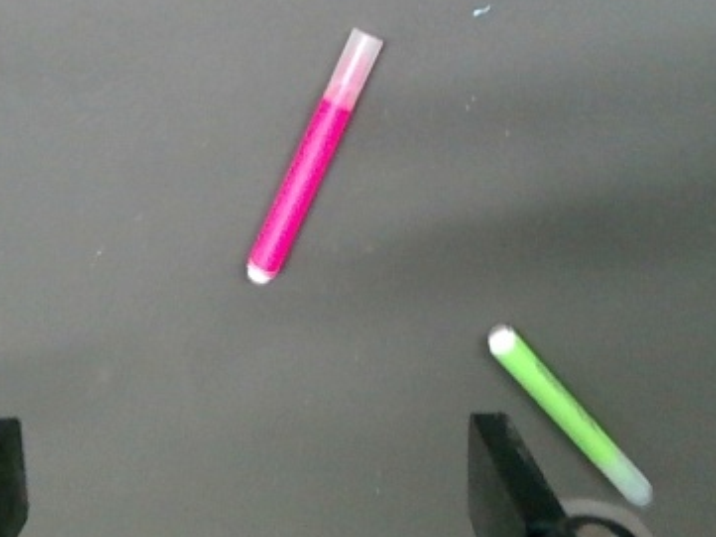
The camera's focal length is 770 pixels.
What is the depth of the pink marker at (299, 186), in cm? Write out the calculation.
Actual size ~ 13.5 cm
Endpoints: (256, 281), (369, 34)
Size in the image = sqrt((369 - 256)**2 + (281 - 34)**2) = 272 px
Distance from the camera = focal length * actual size / size in the image = 770 * 13.5 / 272 = 38.2 cm
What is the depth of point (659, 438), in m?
0.425
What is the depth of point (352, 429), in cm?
42.1
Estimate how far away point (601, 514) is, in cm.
43.8
